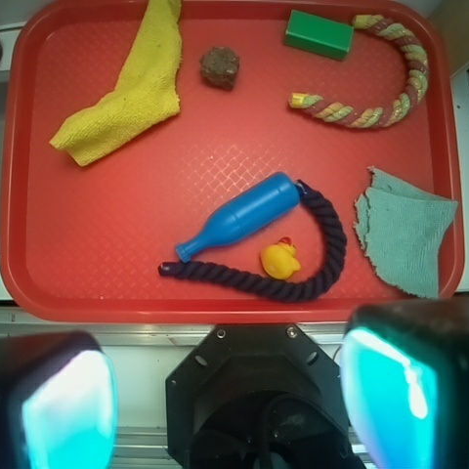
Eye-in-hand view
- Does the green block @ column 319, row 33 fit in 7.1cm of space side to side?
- Yes
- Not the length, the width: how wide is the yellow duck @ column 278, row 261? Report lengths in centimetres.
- 3.2cm
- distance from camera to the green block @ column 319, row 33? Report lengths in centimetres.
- 29.2cm
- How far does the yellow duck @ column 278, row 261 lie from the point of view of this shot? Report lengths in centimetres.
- 26.8cm
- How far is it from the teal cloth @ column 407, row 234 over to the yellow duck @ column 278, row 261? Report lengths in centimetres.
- 12.4cm
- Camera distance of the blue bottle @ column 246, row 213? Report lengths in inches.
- 10.4in
